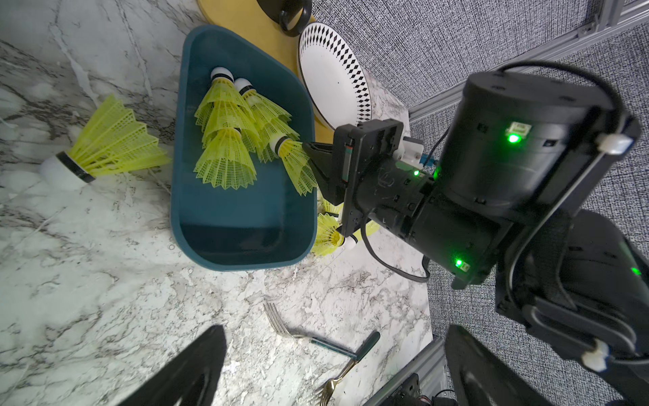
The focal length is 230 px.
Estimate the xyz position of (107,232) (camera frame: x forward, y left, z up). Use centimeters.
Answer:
(20.3, 20.1, -2.2)

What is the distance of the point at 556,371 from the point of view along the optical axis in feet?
1.795

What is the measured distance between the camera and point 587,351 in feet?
0.374

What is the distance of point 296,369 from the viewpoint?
1.065 feet

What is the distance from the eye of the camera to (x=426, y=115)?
79.8 cm

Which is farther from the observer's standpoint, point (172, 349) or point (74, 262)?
point (172, 349)

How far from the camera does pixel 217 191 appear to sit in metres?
0.275

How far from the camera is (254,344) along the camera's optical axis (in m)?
0.285

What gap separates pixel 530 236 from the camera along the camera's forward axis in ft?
0.392

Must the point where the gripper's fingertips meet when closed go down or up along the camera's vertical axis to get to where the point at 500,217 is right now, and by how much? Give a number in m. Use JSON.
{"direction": "up", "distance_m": 0.045}

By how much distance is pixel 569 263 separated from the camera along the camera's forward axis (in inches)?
4.47

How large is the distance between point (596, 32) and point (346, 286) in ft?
2.655

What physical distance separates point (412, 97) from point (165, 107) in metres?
0.743

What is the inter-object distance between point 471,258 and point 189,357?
0.150 metres

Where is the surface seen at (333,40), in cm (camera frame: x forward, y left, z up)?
(45.0, -0.6, 30.9)

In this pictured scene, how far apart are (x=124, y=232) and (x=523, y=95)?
0.308 m

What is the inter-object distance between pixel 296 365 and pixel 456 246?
0.293m

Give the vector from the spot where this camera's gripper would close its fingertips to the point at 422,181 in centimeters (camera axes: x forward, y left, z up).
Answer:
(6.5, -6.5, 6.7)

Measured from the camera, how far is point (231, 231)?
28.2 centimetres

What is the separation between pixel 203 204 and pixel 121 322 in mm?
123

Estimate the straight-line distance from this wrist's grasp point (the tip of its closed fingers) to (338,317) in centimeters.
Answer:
33.1

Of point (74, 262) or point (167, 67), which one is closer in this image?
point (74, 262)

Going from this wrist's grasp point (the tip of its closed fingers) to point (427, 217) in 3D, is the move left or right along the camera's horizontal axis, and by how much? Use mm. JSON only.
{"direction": "right", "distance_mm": 64}

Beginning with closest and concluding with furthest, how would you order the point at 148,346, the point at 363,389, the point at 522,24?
the point at 148,346 < the point at 363,389 < the point at 522,24

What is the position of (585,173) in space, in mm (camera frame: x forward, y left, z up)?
(102, -115, 14)

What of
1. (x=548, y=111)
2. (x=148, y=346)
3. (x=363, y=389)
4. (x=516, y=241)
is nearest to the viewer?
(x=548, y=111)

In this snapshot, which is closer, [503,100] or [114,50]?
[503,100]
